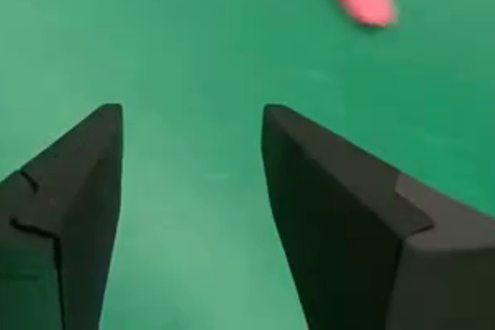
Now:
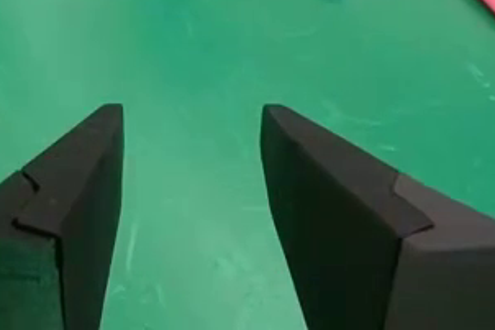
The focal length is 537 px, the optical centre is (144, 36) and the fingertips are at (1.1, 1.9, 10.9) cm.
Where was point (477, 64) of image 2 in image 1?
[323, 66]
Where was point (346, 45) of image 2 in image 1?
[184, 43]
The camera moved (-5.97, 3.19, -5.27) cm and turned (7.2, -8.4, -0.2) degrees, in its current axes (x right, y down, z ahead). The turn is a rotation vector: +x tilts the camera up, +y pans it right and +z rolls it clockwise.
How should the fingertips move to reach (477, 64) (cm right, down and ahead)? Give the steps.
In image 1: (323, 66)
Lens distortion: small
With the camera's turn undone = (323, 66) rotated by (-7.2, 8.4, 0.2) degrees = (419, 140)
Parallax in y = 140 - 64 = 76 px
Pixels from centre = 140 - 36 = 104 px
Depth = (focal length × move down - pixels from centre × move ahead) / parallax = (537 × 3.19 - 104 × (-5.27)) / 76 = (1713.03 - (-548.08)) / 76 = 2261.11 / 76 = 29.8 cm
Right of the camera ≈ 18.7 cm
Down from the camera ≈ 1.6 cm
From the fingertips = (right, down, depth) - fingertips = (18.7, 1.6, 29.8) - (1.1, 1.9, 10.9) = (17.6, -0.3, 18.9) cm
Between the fingers? no
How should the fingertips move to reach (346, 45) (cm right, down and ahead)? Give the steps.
In image 1: (184, 43)
Lens distortion: small
With the camera's turn undone = (184, 43) rotated by (-7.2, 8.4, 0.2) degrees = (265, 112)
Parallax in x = 265 - 346 = -81 px
Pixels from centre = 265 - 144 = 121 px
Depth = (focal length × move right - pixels from centre × move ahead) / parallax = (537 × (-5.97) - 121 × (-5.27)) / (-81) = (-3205.89 - (-637.67)) / (-81) = -2568.22 / (-81) = 31.7 cm
Right of the camera = (x - centre x) × depth / focal length = (346 - 144) × 31.7 / 537 = 11.9 cm
Down from the camera = (y - centre y) × depth / focal length = (45 - 36) × 31.7 / 537 = 0.5 cm
From the fingertips = (right, down, depth) - fingertips = (11.9, 0.5, 31.7) - (1.1, 1.9, 10.9) = (10.8, -1.4, 20.8) cm
Between the fingers? no
